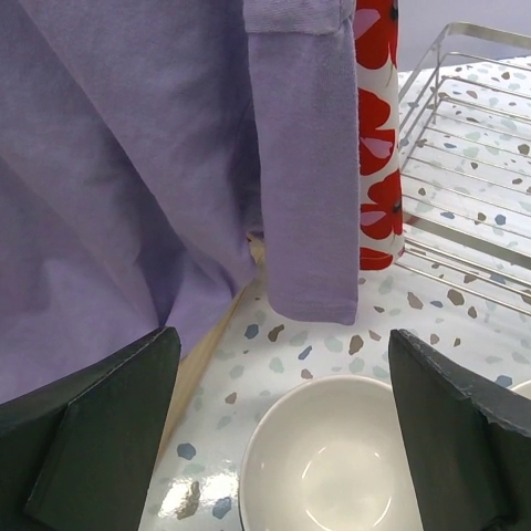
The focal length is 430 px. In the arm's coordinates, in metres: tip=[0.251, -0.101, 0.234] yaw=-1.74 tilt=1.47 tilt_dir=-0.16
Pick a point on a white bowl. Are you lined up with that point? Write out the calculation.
White bowl: pixel (325, 464)
Spot straight below the gripper: (300, 450)
Gap right in the image ≈ 0.016 m
Gap up in the image ≈ -0.005 m
Image right, in the arm's axes = (cos(yaw), sin(yaw)) = (cos(-1.74), sin(-1.74)) = (-0.168, -0.986)
Image up, in the arm's axes = (-sin(yaw), cos(yaw)) = (0.986, -0.168)
Move = gap right × image right + gap up × image up = 0.016 × (-0.168, -0.986) + (-0.005) × (0.986, -0.168) = (-0.008, -0.015) m
Goal = tip + move = (0.251, -0.101) + (-0.008, -0.015) = (0.243, -0.116) m
Distance to move = √((-0.008)² + (-0.015)²) = 0.017 m
Lined up (within 0.02 m)? 0.017 < 0.02, so yes
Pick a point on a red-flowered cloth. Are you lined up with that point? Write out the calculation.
Red-flowered cloth: pixel (370, 30)
Spot straight below the gripper: (300, 450)
Gap right in the image ≈ 0.040 m
Gap up in the image ≈ 0.147 m
Image right, in the arm's axes = (cos(yaw), sin(yaw)) = (cos(-1.74), sin(-1.74)) = (-0.168, -0.986)
Image up, in the arm's axes = (-sin(yaw), cos(yaw)) = (0.986, -0.168)
Move = gap right × image right + gap up × image up = 0.040 × (-0.168, -0.986) + 0.147 × (0.986, -0.168) = (0.138, -0.064) m
Goal = tip + move = (0.251, -0.101) + (0.138, -0.064) = (0.389, -0.165) m
Distance to move = √(0.138² + (-0.064)²) = 0.152 m
Lined up (within 0.02 m)? 0.152 ≥ 0.02, so no
